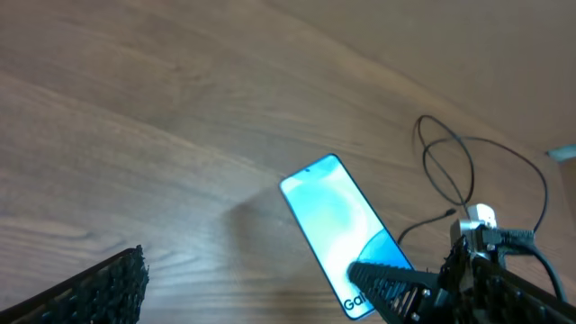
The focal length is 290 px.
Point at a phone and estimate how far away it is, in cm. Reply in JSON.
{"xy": [338, 220], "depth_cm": 29.8}
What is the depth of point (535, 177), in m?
0.84
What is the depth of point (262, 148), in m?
0.49
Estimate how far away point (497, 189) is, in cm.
74.2
